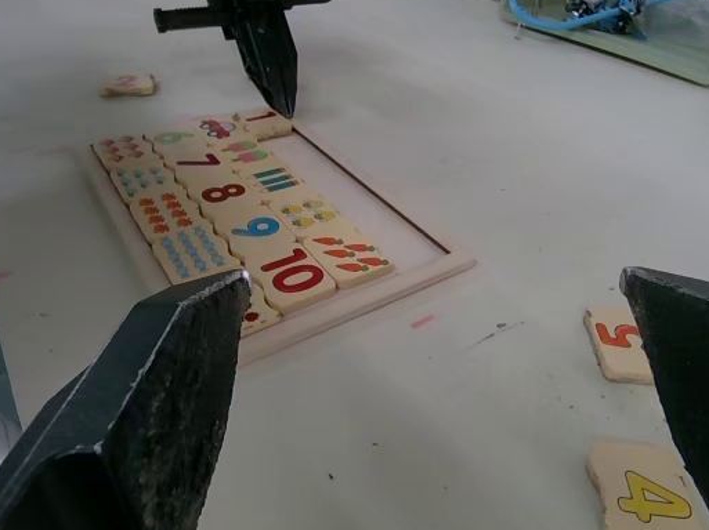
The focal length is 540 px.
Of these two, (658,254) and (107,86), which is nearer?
(658,254)

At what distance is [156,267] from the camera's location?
23.2 cm

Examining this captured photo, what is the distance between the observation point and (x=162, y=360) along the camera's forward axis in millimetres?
68

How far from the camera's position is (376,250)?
24.3cm

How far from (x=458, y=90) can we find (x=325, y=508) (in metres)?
0.340

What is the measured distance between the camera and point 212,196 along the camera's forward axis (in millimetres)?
271

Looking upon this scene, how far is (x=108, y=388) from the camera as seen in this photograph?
0.063m

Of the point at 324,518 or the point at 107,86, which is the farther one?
the point at 107,86

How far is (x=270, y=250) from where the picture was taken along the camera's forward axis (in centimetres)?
24.0

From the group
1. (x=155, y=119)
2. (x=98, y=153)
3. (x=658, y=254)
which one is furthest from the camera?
(x=155, y=119)

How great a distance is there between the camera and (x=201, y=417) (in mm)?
79

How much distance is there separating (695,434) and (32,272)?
0.240 metres

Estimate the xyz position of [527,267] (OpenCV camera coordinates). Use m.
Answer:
(0.079, 0.001, 0.244)

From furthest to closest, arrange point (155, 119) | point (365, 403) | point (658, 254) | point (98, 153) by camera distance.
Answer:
point (155, 119)
point (98, 153)
point (658, 254)
point (365, 403)

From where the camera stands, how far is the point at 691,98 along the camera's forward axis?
43.0 cm

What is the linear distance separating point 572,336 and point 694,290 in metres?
0.140

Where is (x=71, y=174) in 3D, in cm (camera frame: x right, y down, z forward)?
(-15.0, -4.8, 29.2)

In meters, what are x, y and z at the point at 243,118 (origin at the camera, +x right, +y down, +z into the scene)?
(-0.070, -0.093, 0.343)

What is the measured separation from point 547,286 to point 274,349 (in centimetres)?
12.1

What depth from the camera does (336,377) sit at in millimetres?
192

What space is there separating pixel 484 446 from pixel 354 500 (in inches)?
1.76

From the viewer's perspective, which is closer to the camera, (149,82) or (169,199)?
(169,199)

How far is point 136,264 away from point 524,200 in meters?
0.196
